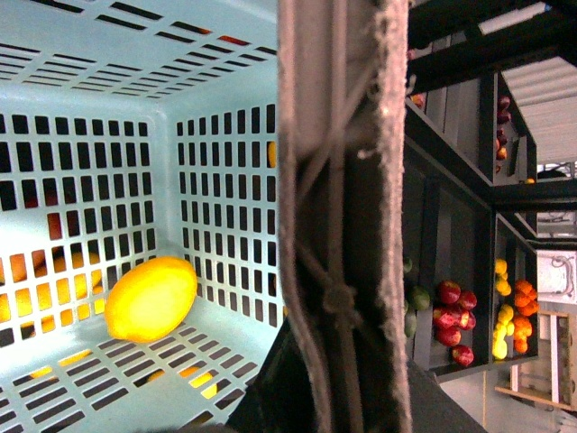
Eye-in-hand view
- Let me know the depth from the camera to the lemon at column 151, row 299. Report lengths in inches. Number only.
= 11.7
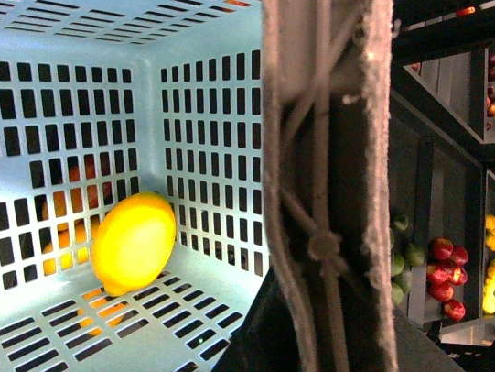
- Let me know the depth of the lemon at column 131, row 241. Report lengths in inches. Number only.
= 11.6
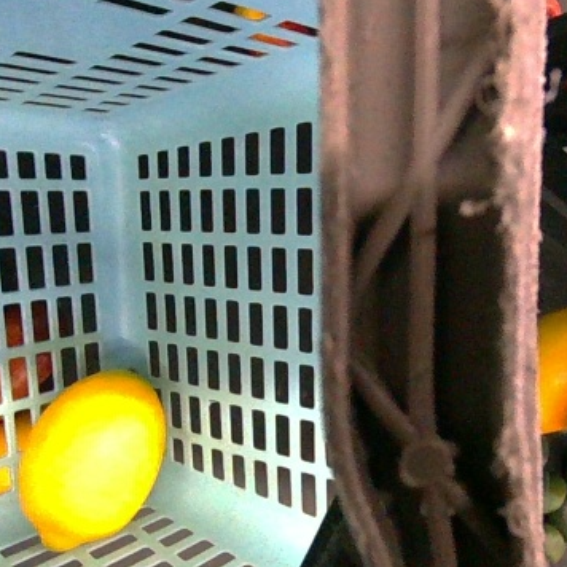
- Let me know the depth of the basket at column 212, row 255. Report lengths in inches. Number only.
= 11.9
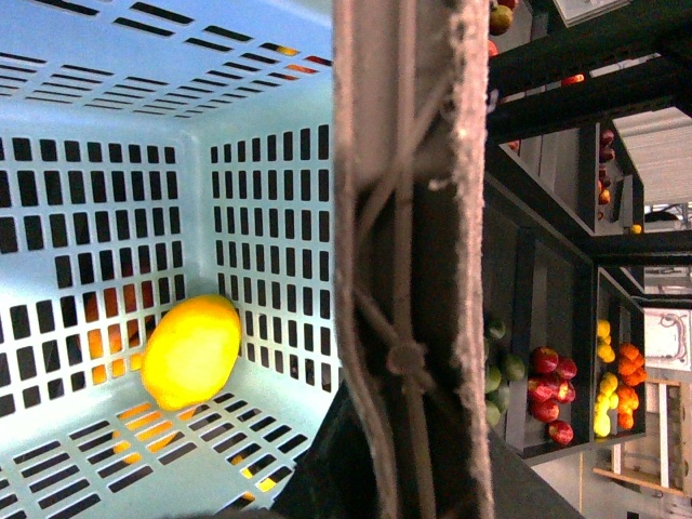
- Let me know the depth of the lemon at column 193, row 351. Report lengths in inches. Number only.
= 11.6
